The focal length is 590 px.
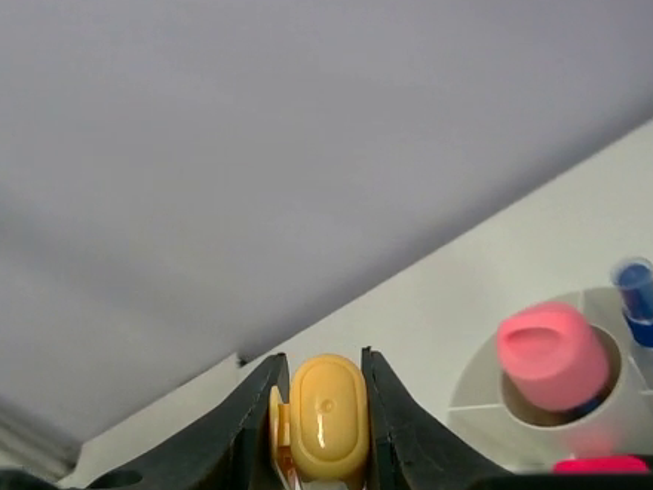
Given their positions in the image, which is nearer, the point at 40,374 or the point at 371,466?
the point at 371,466

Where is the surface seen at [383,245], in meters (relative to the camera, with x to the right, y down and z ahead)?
(0.061, 0.001, 0.628)

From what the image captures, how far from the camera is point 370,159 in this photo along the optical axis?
0.575 m

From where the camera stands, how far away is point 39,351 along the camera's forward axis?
2.234ft

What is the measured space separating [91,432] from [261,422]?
2.466 feet

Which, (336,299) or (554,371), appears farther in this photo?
(336,299)

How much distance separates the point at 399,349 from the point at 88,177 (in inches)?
13.21

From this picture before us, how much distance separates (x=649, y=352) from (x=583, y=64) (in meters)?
0.367

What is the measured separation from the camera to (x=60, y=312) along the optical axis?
65.2 centimetres

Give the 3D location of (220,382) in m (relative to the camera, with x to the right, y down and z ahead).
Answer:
(-0.123, 0.159, 0.675)

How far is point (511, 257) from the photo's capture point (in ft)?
1.722

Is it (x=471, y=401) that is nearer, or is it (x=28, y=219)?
(x=471, y=401)

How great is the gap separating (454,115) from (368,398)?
1.590 ft

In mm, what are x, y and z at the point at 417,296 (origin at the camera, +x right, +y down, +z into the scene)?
(89, 50, 568)

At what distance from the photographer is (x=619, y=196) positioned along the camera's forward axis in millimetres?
492

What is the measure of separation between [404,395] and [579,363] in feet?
0.515

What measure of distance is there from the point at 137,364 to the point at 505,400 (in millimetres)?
530

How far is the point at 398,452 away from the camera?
82mm

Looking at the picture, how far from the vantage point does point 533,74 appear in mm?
540

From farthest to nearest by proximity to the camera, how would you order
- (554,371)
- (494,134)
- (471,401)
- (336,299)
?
(336,299)
(494,134)
(471,401)
(554,371)

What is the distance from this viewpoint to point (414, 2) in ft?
1.647

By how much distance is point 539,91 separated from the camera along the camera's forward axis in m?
0.547

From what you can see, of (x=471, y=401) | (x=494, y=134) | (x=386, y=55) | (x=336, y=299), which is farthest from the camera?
(x=336, y=299)
